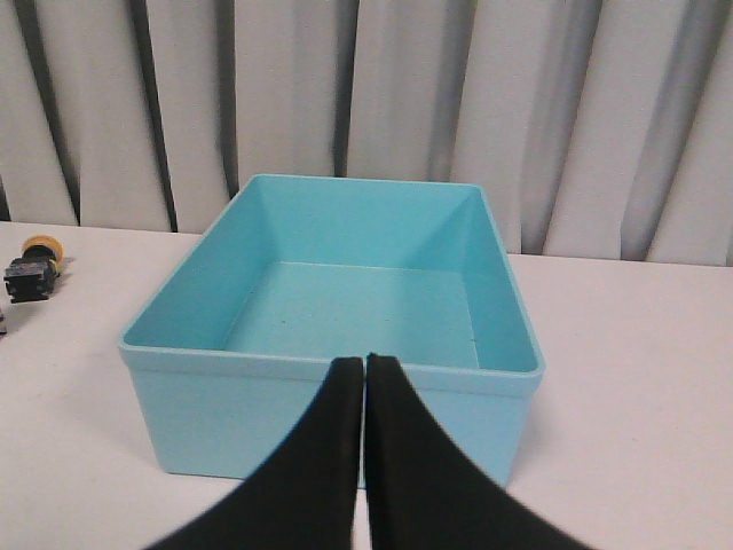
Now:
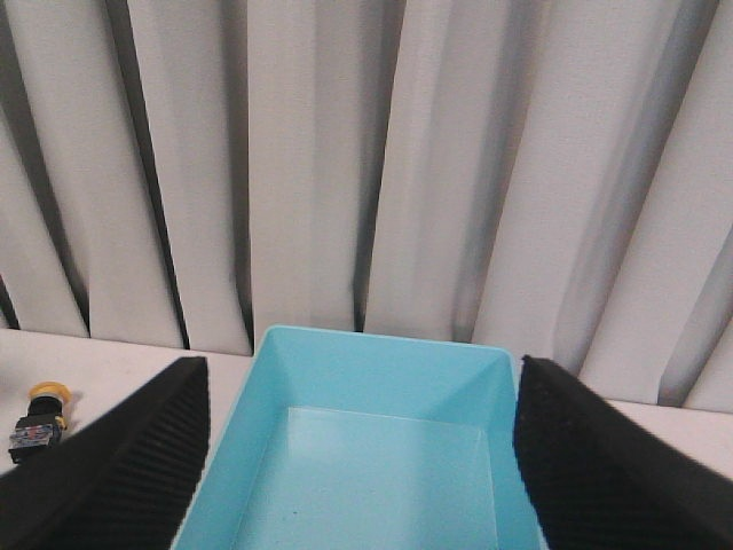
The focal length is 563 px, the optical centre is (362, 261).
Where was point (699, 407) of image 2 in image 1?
[658, 260]
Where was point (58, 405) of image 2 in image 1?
[51, 253]
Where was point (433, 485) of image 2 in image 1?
[412, 309]
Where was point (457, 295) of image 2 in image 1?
[430, 158]
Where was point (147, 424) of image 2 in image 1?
on the gripper
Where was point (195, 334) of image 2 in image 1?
[183, 214]
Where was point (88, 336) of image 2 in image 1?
[78, 224]
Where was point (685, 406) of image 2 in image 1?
[647, 260]
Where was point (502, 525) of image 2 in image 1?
[476, 321]
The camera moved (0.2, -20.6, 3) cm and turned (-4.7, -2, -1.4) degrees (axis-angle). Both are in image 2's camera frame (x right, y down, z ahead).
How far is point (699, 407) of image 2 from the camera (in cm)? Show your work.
Match in image 1: (658, 260)
Lens distortion: small
Without the rotation = (658, 260) rotated by (4.7, 2, 1.4) degrees = (685, 221)
Disparity in y = 221 − 407 = -186 px
Pixels from centre = 221 − 261 = -40 px
Depth = (focal length × move down − pixels from centre × move ahead) ÷ disparity = (563 × (-20.6) − (-40) × 3) ÷ (-186) = (-11597.8 − (-120)) ÷ (-186) = -11477.8 ÷ (-186) = 61.7 cm
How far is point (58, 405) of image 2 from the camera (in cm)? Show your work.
Match in image 1: (51, 253)
Lens distortion: small
Without the rotation = (51, 253) rotated by (4.7, 2, 1.4) degrees = (76, 200)
Disparity in y = 200 − 405 = -205 px
Pixels from centre = 200 − 261 = -61 px
Depth = (focal length × move down − pixels from centre × move ahead) ÷ disparity = (563 × (-20.6) − (-61) × 3) ÷ (-205) = (-11597.8 − (-183)) ÷ (-205) = -11414.8 ÷ (-205) = 55.7 cm
